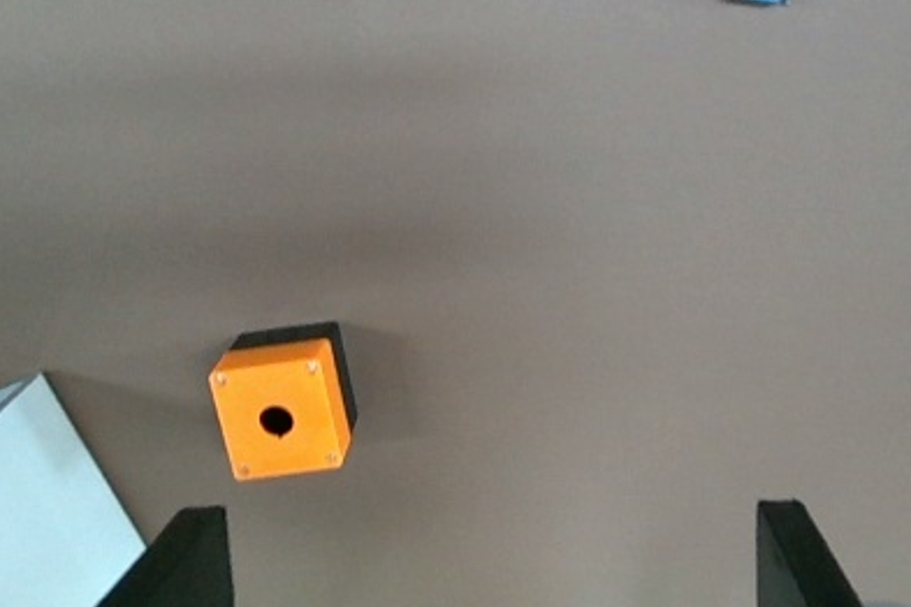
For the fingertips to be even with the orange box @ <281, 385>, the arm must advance 15.7 in.
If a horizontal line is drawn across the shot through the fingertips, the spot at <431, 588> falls below it.
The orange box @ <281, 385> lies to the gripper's left.
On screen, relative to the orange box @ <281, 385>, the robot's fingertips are lower.
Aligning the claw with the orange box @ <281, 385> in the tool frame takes 6.2 in left and 4.3 in down.
